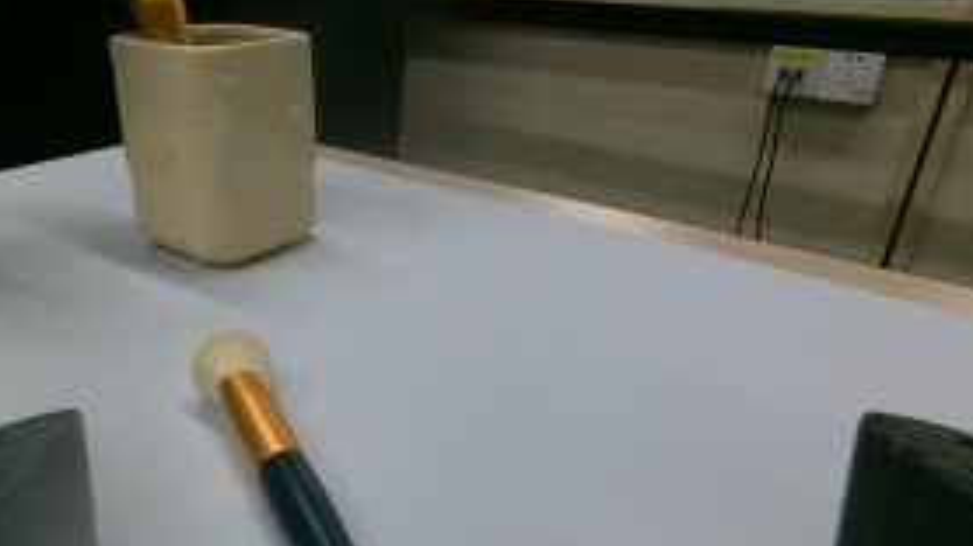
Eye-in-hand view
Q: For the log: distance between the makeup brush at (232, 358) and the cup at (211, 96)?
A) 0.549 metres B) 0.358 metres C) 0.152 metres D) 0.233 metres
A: C
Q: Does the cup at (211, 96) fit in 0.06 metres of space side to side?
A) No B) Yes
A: A
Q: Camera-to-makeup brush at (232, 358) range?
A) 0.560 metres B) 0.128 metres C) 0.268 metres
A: C
